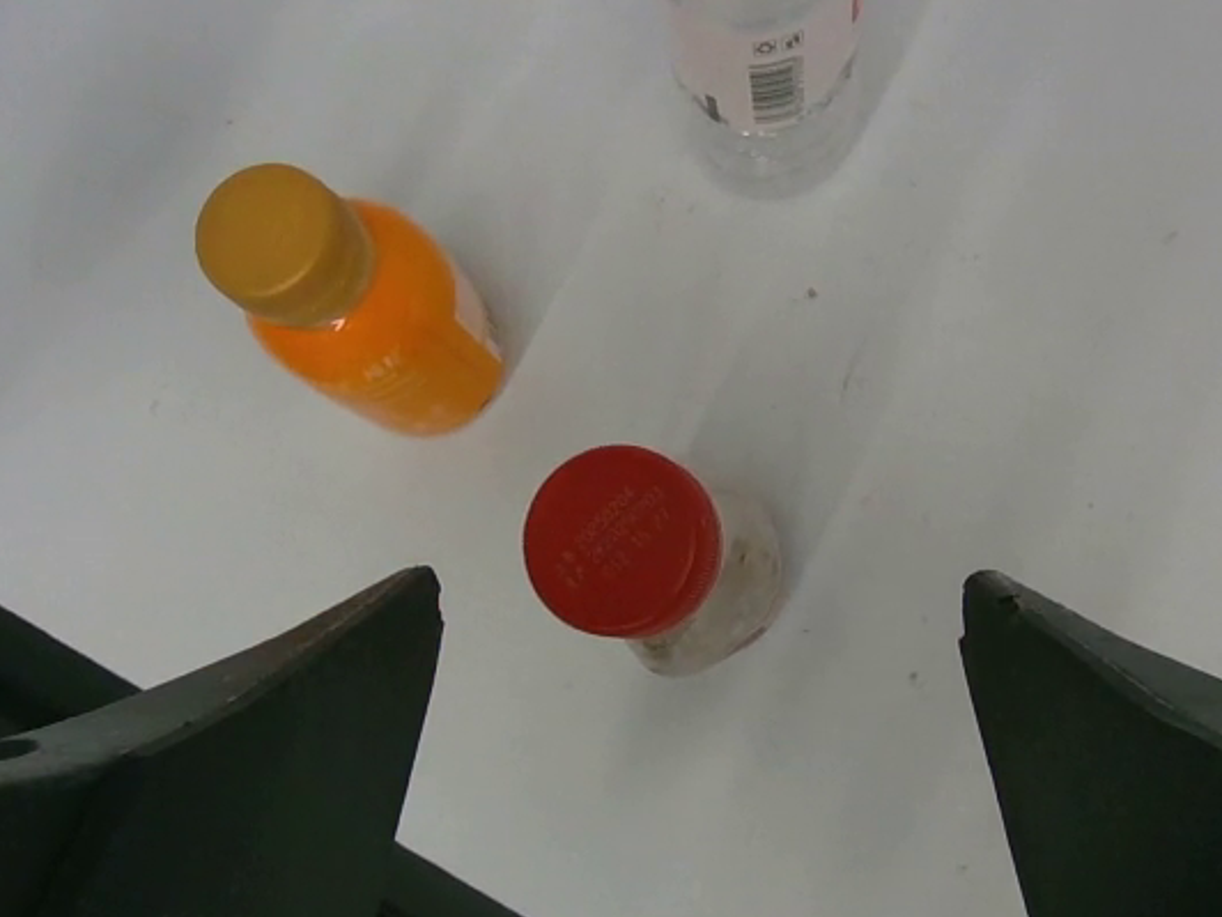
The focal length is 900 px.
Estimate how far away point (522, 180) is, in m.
0.361
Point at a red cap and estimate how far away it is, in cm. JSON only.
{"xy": [625, 541], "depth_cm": 18.1}
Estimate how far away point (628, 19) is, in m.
0.368
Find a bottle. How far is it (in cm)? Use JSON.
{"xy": [350, 293], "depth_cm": 24.8}
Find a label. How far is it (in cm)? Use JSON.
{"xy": [756, 81], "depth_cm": 26.8}
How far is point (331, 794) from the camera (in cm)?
10.7
